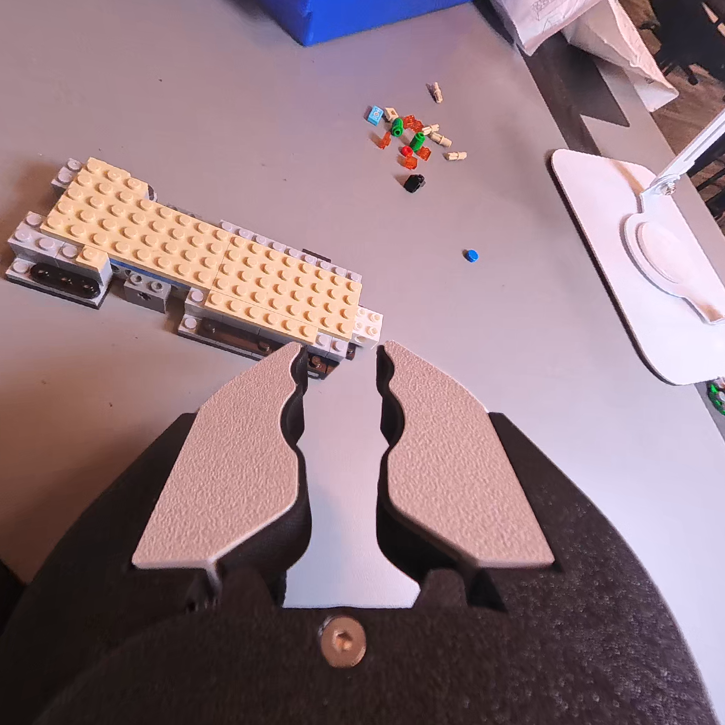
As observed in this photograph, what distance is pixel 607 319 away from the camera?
11.75 inches

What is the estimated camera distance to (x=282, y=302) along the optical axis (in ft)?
0.554

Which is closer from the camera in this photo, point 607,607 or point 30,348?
point 607,607

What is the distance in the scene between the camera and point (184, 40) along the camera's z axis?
0.234 m

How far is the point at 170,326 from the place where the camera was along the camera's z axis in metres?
0.166

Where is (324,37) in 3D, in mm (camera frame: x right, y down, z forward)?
(-30, -234, 283)

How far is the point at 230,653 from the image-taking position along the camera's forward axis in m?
0.047

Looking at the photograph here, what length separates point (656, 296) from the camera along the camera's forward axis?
0.330 meters

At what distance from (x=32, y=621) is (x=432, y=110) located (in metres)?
0.365

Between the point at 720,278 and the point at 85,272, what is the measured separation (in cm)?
52.3

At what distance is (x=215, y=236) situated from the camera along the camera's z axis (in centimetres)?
17.0

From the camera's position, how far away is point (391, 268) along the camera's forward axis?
0.232 metres

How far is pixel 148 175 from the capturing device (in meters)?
0.189

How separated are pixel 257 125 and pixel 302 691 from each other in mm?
267

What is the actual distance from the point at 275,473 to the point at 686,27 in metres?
2.821

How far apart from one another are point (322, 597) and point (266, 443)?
0.100 meters

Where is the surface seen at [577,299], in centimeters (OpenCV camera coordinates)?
(15.5, -4.6, 29.4)

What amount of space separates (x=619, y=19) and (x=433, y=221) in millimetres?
381

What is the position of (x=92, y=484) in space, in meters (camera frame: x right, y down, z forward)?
(-0.099, 0.044, 0.133)
